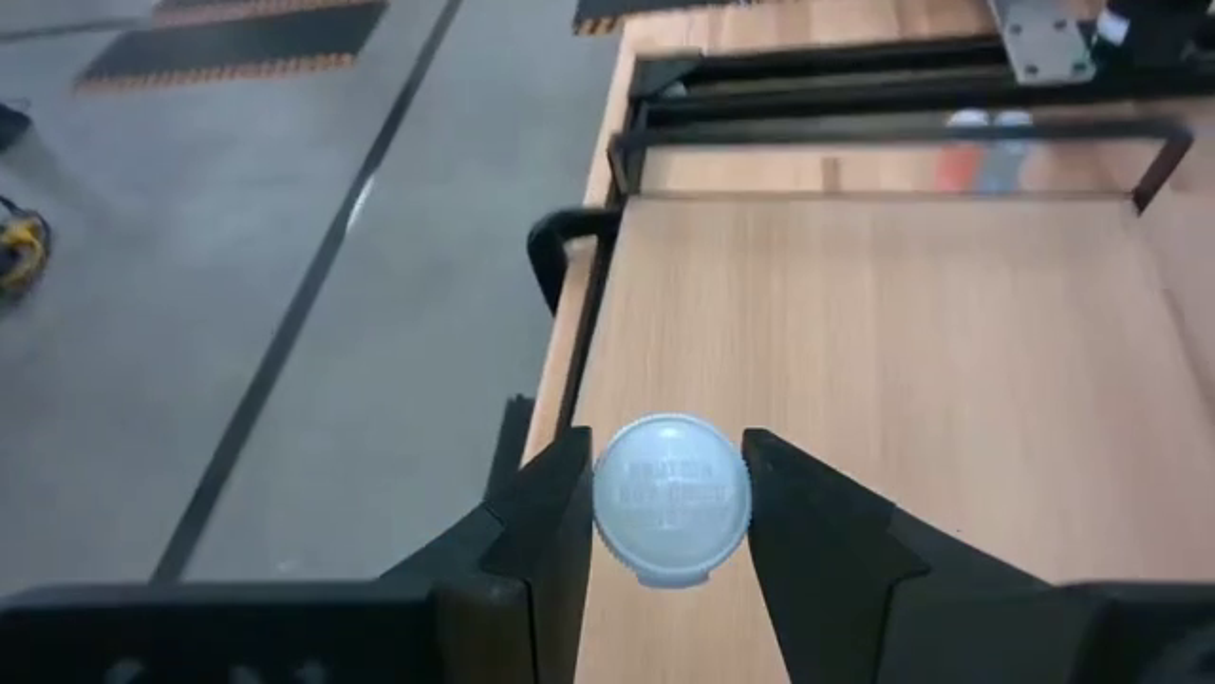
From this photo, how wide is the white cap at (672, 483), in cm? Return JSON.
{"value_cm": 2.5}
